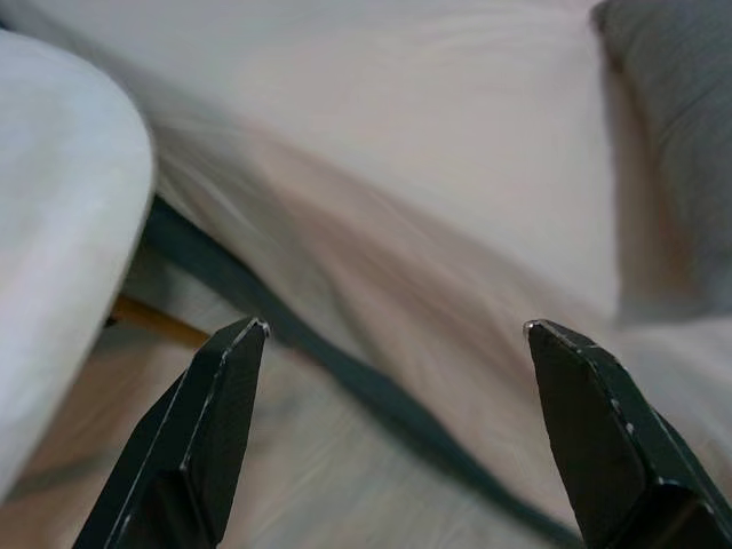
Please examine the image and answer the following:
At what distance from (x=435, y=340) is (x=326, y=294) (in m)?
0.111

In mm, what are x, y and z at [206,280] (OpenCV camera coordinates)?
(-268, 12, 764)

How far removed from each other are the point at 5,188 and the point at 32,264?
58 mm

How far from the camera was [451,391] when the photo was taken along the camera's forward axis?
1.254ft

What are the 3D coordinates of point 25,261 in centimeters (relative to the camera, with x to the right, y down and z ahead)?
(-18.0, -0.6, 24.2)

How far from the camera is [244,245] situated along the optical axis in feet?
1.471

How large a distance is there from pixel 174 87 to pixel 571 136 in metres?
0.299

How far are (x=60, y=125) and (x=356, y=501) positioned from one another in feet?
1.725

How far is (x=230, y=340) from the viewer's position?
91 mm

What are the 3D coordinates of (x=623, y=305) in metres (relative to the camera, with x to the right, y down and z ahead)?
(0.141, 0.018, 0.259)

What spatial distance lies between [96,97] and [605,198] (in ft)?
1.107

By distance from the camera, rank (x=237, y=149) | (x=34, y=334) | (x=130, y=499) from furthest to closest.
(x=237, y=149), (x=34, y=334), (x=130, y=499)

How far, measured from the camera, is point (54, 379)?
0.218 metres

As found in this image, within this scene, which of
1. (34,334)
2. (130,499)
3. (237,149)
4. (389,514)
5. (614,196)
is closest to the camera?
(130,499)

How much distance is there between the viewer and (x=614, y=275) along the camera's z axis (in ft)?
0.864

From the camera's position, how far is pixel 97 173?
0.916ft

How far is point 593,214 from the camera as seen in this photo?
0.280 m

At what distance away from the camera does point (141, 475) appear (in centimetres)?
6.5

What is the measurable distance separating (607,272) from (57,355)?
292mm

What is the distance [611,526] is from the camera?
0.240 feet

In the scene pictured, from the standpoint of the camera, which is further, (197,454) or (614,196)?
(614,196)

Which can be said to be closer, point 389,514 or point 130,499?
point 130,499
